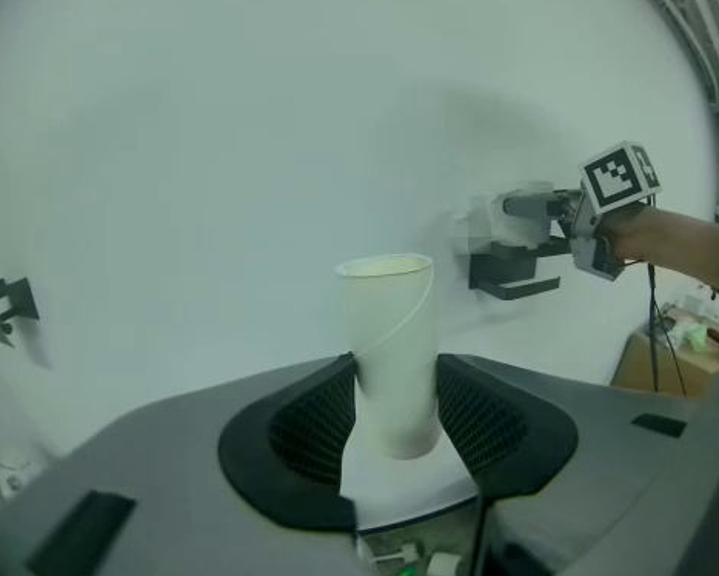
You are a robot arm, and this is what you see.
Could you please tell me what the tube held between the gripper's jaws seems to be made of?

Cardboard or paper

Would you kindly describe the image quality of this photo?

The image is somewhat soft and hazy, with a slight greenish tint.

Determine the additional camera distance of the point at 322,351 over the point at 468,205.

64 mm

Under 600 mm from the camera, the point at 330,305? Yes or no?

yes

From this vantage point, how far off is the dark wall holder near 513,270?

385 mm

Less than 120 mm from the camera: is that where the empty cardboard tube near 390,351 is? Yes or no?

yes

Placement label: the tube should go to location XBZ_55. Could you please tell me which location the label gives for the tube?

The label gives location XBZ_55 for the tube.

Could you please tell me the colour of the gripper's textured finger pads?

Black

